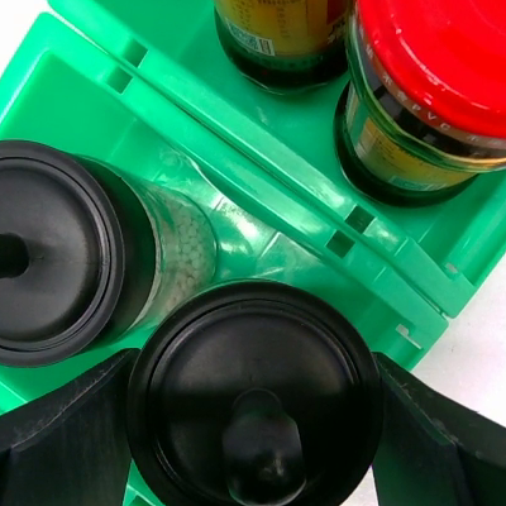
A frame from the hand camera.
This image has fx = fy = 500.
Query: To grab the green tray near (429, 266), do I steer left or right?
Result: right
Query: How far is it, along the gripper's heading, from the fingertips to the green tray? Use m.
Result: 0.033 m
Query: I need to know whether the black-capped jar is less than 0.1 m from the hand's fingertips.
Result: yep
